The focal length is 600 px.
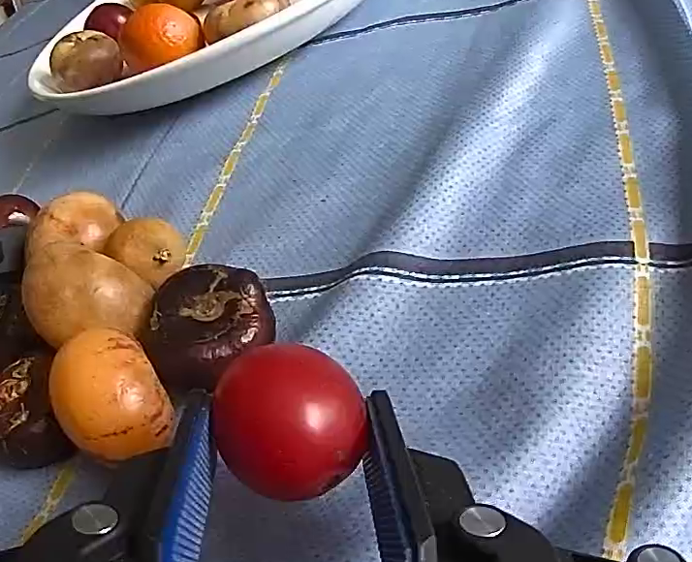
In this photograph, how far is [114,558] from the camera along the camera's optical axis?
71mm

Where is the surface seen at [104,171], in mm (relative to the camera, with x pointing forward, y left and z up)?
(282, 122, 56)

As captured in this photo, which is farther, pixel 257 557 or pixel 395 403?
pixel 395 403

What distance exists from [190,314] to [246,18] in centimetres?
15.9

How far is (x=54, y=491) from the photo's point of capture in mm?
159

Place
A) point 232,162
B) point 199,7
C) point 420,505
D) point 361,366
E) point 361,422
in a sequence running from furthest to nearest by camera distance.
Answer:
point 199,7 → point 232,162 → point 361,366 → point 361,422 → point 420,505

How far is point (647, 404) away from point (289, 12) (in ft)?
0.705

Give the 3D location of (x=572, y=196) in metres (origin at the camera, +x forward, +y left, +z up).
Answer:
(0.176, -0.071, 0.026)

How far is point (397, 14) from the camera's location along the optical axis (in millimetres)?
290

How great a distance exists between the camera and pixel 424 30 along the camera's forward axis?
270mm

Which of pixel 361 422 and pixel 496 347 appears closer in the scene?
pixel 361 422

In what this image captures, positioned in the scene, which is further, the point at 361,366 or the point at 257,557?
the point at 361,366

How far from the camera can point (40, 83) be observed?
1.024ft

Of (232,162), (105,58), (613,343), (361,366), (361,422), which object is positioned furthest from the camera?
(105,58)

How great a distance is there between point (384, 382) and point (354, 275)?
37mm

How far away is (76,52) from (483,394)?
0.294 meters

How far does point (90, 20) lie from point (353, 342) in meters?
0.309

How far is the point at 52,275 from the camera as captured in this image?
16.8 cm

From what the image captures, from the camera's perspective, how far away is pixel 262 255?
0.205 meters

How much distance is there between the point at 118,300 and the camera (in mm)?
171

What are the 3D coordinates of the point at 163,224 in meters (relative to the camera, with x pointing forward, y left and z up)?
(0.206, 0.065, 0.020)

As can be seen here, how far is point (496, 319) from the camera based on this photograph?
158 millimetres

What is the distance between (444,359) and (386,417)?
49 mm
